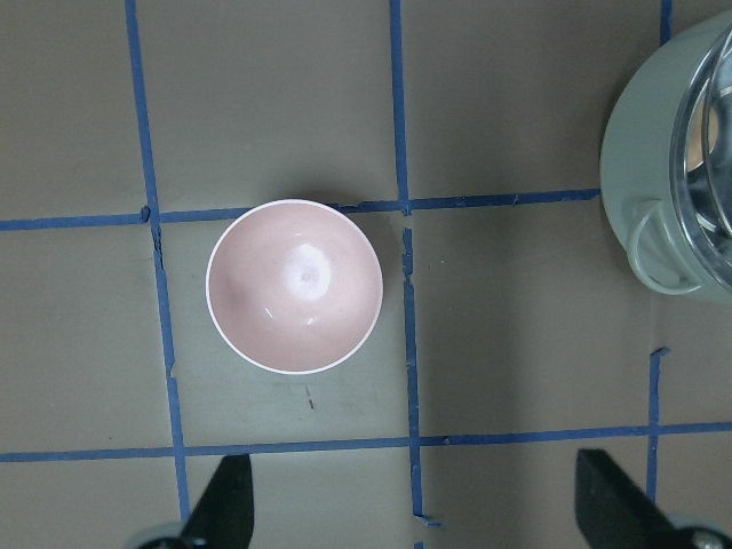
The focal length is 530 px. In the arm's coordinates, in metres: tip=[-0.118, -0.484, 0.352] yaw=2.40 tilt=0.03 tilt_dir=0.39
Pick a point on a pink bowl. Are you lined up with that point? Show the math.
Pink bowl: pixel (293, 275)
Spot straight below the gripper: (387, 285)
Gap right in the image: about -0.089 m
Gap up in the image: about 0.012 m
Image right, in the arm's axes = (cos(yaw), sin(yaw)) = (cos(2.40), sin(2.40)) = (-0.737, 0.675)
Image up, in the arm's axes = (-sin(yaw), cos(yaw)) = (-0.675, -0.737)
Move = gap right * image right + gap up * image up = -0.089 * (-0.737, 0.675) + 0.012 * (-0.675, -0.737) = (0.057, -0.069) m
New position = tip + move = (-0.118, -0.484) + (0.057, -0.069) = (-0.061, -0.553) m
Distance to move = sqrt(0.057^2 + (-0.069)^2) = 0.089 m
Lined up (within 0.02 m)? 0.089 >= 0.02, so no
